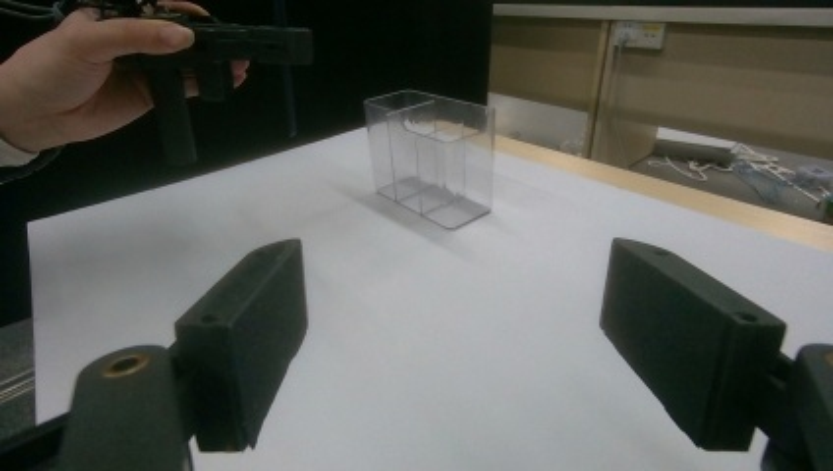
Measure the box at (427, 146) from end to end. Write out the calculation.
Actual size ≈ 12.7 cm
Endpoints: (426, 216), (429, 94)
Size in pixels = √((429 − 426)² + (216 − 94)²) = 122 px
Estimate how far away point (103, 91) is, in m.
0.31
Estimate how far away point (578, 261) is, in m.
0.35
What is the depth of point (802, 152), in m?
1.35
